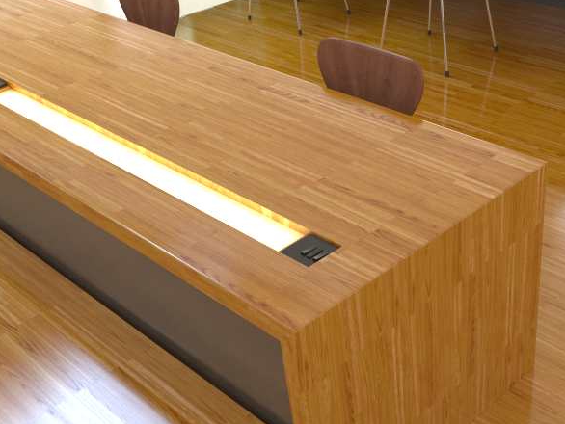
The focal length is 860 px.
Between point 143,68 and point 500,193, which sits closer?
point 500,193

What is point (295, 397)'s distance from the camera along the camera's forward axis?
5.16 feet

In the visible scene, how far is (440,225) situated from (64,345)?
929 mm

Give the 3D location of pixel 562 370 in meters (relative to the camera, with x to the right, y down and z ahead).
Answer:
(0.72, 0.41, 2.15)

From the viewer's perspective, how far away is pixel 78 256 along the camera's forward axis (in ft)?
7.09

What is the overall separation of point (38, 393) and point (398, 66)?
3.93 ft

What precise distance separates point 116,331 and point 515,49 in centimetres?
267

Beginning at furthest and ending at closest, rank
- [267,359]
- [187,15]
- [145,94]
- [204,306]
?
[187,15], [145,94], [204,306], [267,359]

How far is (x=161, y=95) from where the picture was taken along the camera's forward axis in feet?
7.92

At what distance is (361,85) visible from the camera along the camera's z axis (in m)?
2.38

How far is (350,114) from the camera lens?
2.18 m

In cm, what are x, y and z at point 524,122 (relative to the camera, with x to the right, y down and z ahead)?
(96, -35, 335)

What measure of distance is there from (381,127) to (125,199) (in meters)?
0.64

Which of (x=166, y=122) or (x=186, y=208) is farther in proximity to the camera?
(x=166, y=122)

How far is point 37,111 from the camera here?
2471mm

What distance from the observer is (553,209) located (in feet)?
9.17

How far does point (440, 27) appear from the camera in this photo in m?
4.35

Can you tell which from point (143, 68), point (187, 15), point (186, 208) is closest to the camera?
point (186, 208)

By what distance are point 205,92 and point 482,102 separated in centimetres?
156

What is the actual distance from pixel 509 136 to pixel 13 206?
1.86 m

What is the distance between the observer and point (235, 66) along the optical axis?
99.9 inches

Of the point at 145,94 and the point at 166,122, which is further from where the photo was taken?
the point at 145,94

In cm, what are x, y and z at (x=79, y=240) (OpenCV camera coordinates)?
(-49, 7, 210)
